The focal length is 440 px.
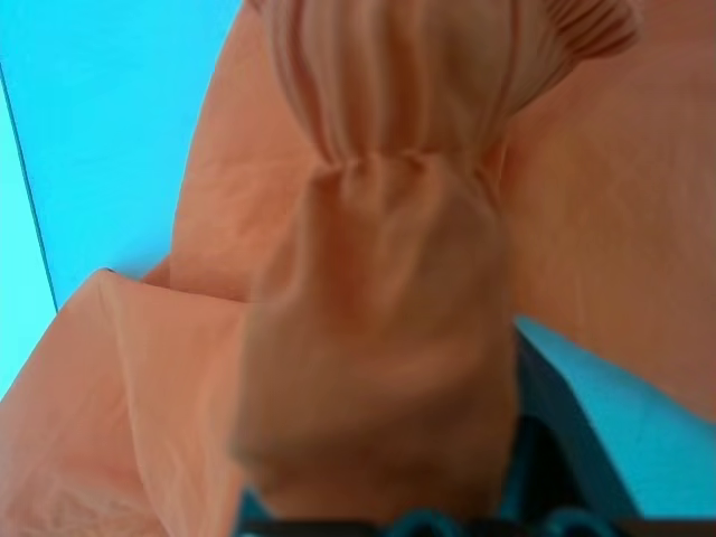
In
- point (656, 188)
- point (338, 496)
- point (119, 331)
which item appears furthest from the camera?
point (119, 331)

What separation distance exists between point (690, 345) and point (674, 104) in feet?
0.19

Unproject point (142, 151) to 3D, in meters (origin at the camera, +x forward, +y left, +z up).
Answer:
(0.180, 0.089, 0.049)

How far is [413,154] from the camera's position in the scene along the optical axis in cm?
6.4

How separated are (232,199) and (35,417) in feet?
0.35

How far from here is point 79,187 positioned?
0.19 m

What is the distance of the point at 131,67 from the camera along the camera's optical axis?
18.2cm

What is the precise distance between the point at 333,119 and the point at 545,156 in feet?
0.20

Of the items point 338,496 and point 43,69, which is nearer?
point 338,496

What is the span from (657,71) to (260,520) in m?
0.13

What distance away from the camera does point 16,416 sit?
151 millimetres

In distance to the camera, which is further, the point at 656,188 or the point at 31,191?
the point at 31,191

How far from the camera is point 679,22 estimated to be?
119 millimetres

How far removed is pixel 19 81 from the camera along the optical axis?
199 mm

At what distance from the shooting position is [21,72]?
19.9cm

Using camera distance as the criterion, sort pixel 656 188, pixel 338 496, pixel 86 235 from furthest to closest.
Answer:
pixel 86 235
pixel 656 188
pixel 338 496

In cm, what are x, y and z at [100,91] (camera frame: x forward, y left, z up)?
(18.7, 11.1, 7.7)

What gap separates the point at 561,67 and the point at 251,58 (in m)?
0.09

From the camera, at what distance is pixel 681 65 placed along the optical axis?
0.354ft

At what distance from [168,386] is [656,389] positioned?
0.412 feet

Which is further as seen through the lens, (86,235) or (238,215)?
(86,235)

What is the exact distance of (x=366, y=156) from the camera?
0.07 meters

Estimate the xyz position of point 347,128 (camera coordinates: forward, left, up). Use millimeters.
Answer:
(64, 2, 21)
